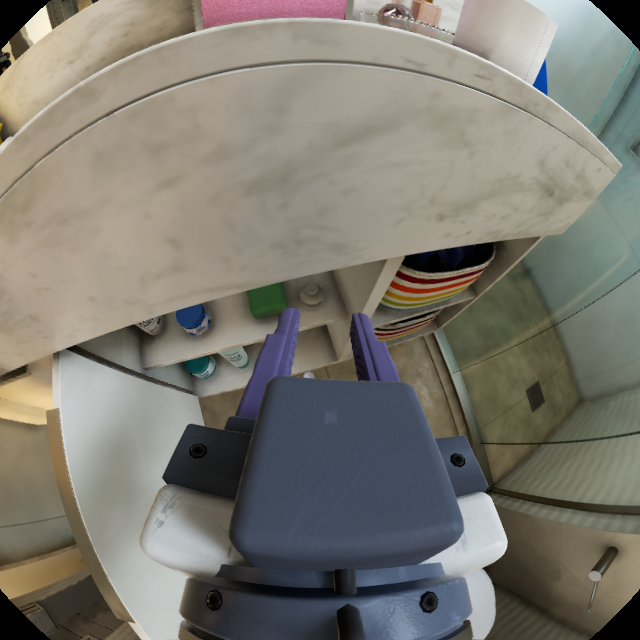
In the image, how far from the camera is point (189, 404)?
525mm

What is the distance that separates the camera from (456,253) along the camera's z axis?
0.38 meters

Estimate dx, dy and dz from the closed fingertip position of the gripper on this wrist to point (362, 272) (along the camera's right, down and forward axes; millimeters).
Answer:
(53, -64, 158)

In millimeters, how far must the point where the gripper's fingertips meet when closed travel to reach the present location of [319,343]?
509

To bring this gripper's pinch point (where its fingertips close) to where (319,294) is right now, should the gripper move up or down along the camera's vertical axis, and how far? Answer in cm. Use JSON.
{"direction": "up", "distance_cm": 4.7}

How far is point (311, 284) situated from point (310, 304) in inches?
1.41

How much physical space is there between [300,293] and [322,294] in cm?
4.0

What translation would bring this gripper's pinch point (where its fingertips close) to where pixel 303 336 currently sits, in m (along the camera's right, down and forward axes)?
(-0.048, 0.043, 0.511)

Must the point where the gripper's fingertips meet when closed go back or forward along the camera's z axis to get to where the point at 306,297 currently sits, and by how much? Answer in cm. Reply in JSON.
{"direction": "forward", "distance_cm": 27.9}

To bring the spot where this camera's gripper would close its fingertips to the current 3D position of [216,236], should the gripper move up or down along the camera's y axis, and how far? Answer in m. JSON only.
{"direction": "up", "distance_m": 0.050}

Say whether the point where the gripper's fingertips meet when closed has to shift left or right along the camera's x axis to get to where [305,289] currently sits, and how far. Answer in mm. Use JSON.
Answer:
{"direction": "left", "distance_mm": 30}

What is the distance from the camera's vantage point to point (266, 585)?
2.2cm

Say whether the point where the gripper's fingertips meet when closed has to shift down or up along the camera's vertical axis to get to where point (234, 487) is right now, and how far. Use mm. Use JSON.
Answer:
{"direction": "down", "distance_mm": 36}

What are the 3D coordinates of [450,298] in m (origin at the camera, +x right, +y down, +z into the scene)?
(0.273, -0.045, 0.478)

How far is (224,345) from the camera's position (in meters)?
0.41

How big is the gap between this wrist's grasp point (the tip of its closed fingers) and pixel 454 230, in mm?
148

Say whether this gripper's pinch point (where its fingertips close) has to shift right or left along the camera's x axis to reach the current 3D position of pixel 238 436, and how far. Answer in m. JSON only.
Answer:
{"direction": "left", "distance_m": 0.025}

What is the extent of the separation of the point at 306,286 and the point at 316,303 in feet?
0.12

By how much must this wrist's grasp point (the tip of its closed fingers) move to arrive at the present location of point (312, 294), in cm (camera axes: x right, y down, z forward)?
(-1.7, -4.6, 26.8)

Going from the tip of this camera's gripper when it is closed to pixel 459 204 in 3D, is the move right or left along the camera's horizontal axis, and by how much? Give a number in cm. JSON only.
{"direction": "right", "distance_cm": 10.6}
